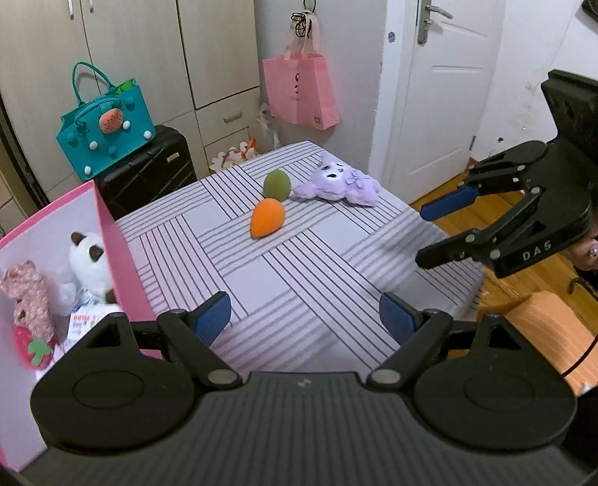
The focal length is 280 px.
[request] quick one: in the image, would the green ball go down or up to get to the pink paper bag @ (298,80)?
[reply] Up
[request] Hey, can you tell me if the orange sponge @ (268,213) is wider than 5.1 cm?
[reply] No
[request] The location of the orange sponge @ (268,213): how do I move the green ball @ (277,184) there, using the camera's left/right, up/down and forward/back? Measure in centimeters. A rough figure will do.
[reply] 1 cm left, 4 cm down, 4 cm back
